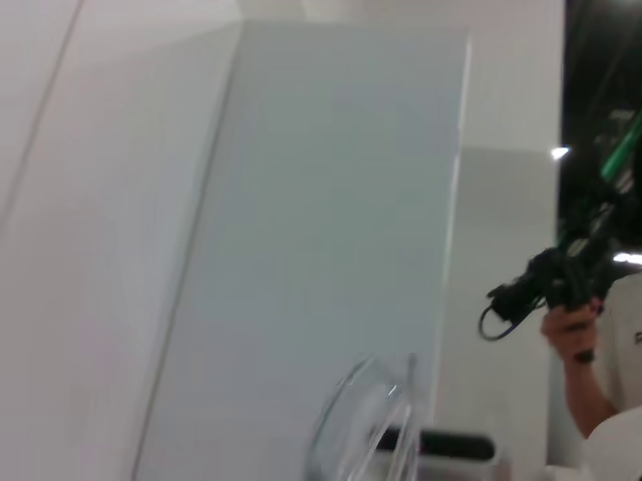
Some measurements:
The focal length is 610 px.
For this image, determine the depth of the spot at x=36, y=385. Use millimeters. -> 602 mm
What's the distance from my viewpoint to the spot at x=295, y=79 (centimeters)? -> 100.8 cm
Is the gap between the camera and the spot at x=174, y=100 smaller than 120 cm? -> yes
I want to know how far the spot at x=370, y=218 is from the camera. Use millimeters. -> 915 mm
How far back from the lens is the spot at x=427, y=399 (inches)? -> 32.4 in
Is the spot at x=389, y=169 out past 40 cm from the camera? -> yes
